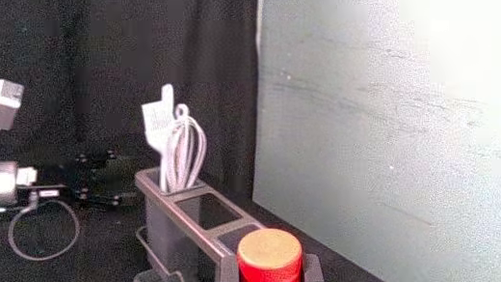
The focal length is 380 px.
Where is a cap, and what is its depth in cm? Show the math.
Location: (271, 267)
Edge pixels: (238, 268), (303, 268)
Size in pixels = 303 − 238 = 65 px
Actual size ≈ 2.4 cm
Distance from the camera = focal length × actual size / size in pixels = 380 × 2.4 / 65 = 14.0 cm
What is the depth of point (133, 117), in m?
1.011
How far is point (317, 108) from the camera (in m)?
0.942
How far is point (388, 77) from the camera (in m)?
0.787
